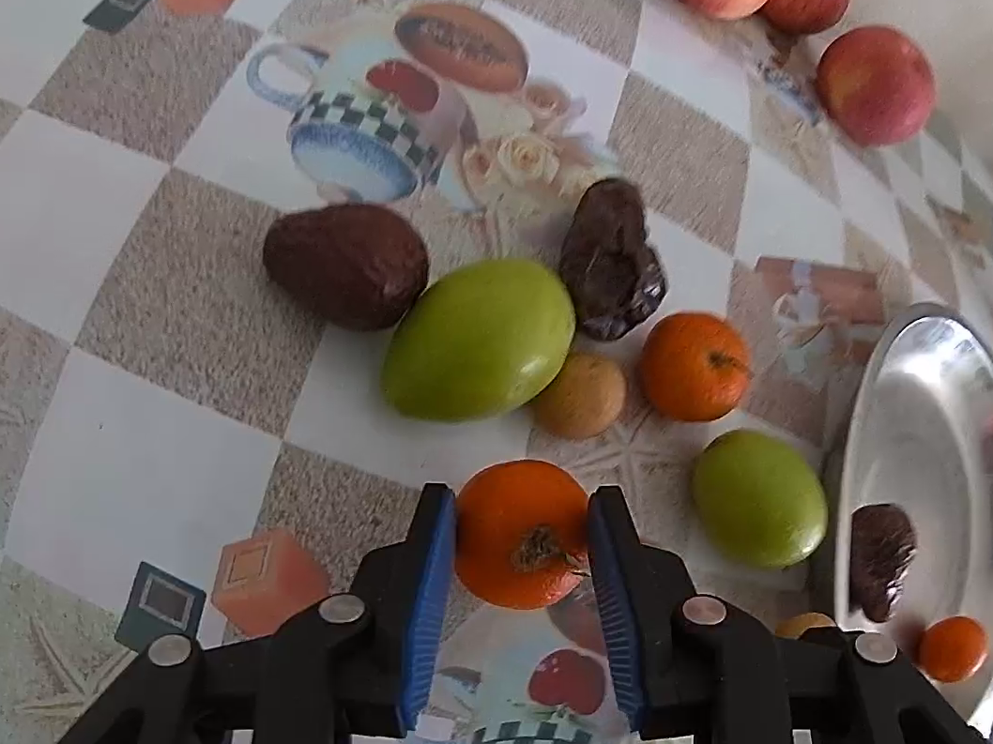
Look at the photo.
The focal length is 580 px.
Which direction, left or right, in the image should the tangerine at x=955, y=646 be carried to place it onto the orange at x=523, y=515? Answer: left
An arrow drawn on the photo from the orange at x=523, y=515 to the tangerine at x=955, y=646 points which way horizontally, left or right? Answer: right
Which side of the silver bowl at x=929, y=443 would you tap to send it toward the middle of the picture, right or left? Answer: right
